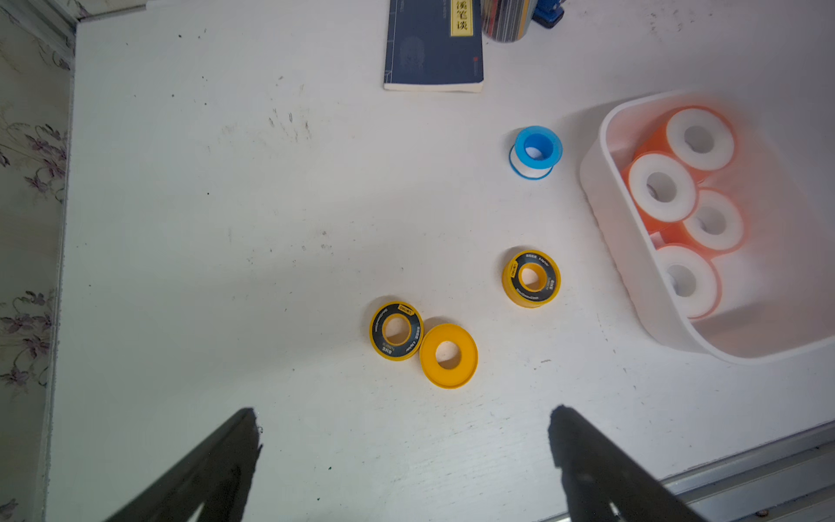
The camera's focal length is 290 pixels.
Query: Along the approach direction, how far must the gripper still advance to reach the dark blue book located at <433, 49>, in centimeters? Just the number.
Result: 40.4
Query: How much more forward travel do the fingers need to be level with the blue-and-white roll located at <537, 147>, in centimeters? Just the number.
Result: 31.0
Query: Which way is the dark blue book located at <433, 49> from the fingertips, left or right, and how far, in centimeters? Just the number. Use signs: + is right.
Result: 2.7
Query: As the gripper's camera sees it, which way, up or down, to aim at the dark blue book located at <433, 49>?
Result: up
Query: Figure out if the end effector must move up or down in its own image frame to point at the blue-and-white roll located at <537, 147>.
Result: up
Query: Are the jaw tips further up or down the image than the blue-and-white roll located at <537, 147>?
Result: down
